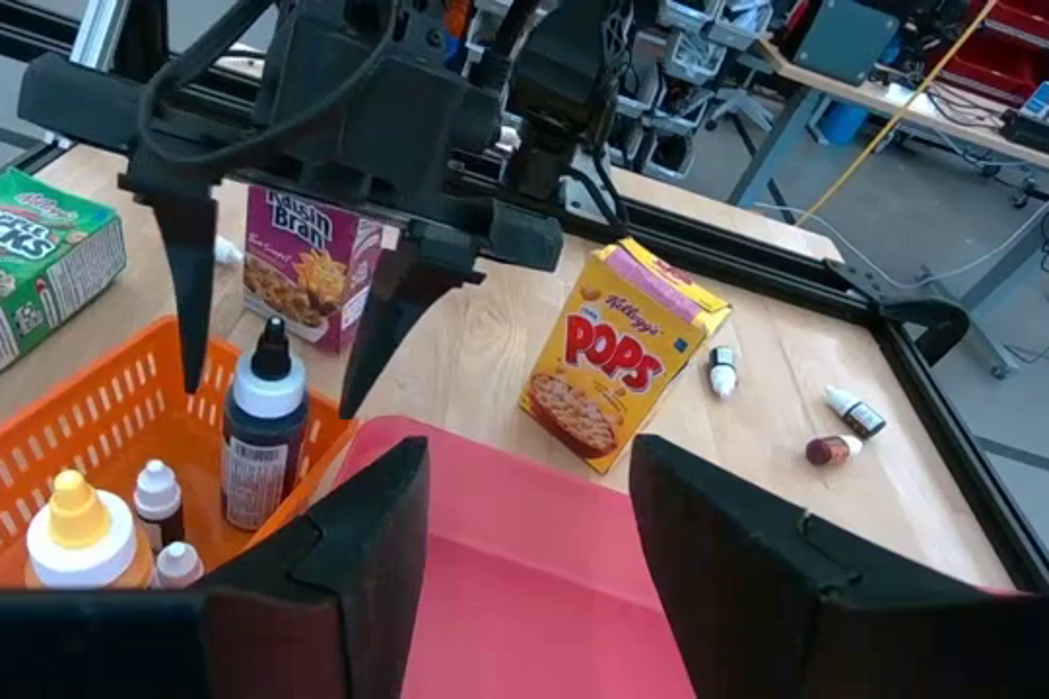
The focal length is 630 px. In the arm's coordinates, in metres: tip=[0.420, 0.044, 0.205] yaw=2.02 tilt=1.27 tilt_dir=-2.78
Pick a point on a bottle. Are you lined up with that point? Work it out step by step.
Bottle: pixel (263, 420)
Where the gripper would land if it went straight down: below the picture
Error right in the picture ≈ -0.065 m
Error up in the picture ≈ 0.102 m
Picture right, in the arm's axes = (cos(yaw), sin(yaw)) = (cos(2.02), sin(2.02)) = (-0.434, 0.901)
Picture up, in the arm's axes = (-sin(yaw), cos(yaw)) = (-0.901, -0.434)
Move = error right · picture right + error up · picture up = -0.065 · (-0.434, 0.901) + 0.102 · (-0.901, -0.434) = (-0.064, -0.103) m
New position = tip + move = (0.420, 0.044) + (-0.064, -0.103) = (0.356, -0.059) m
Length of the move = √((-0.064)² + (-0.103)²) = 0.121 m
Lined up (within 0.02 m)? 0.121 ≥ 0.02, so no
